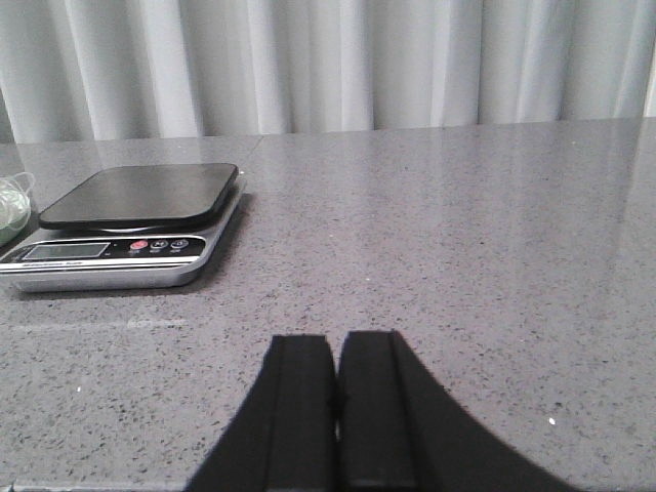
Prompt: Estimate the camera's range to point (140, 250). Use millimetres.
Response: 357

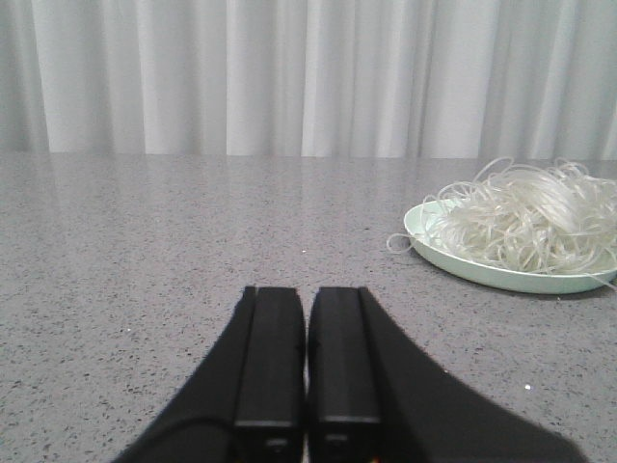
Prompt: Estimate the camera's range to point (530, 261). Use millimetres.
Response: 355

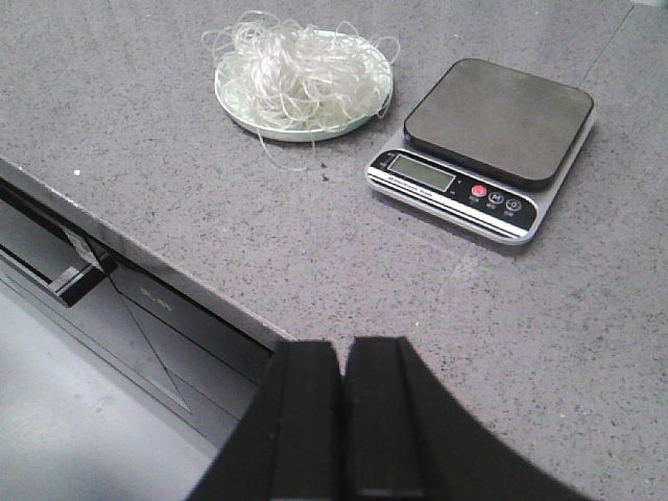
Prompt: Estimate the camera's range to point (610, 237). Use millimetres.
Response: 416

